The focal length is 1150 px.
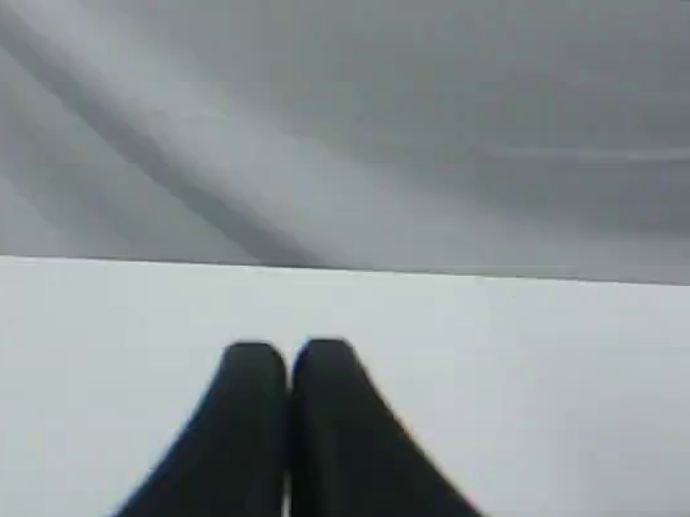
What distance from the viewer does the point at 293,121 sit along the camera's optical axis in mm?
1182

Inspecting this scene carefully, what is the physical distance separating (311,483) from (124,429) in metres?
0.476

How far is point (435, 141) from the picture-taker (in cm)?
123.1

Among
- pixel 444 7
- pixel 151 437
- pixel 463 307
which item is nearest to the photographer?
pixel 151 437

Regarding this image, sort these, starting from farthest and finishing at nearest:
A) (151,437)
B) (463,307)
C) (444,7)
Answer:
(444,7), (463,307), (151,437)

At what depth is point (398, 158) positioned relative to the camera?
4.039 ft

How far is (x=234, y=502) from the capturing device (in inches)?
3.34

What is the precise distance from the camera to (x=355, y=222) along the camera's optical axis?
4.117 ft

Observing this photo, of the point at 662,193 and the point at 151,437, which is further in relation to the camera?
the point at 662,193

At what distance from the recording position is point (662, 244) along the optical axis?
135.4cm

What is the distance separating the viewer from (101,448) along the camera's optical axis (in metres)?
0.541

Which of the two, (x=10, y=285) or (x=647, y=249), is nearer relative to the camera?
(x=10, y=285)

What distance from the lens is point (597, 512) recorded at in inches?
20.74

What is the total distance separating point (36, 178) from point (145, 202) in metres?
0.114

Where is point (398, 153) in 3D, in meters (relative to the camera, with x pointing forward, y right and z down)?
(1.228, 0.057, -0.112)

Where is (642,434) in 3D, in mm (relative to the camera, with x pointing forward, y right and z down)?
(583, 144, 85)

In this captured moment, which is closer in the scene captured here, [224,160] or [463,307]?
[463,307]

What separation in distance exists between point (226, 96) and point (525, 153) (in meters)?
0.338

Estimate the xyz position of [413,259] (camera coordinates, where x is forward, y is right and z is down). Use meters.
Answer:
(1.294, 0.076, 0.001)

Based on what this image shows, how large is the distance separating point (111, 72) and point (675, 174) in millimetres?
637

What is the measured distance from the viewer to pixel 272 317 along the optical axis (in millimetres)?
667

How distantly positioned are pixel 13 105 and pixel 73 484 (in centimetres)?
68.2

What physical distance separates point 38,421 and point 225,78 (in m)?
0.643
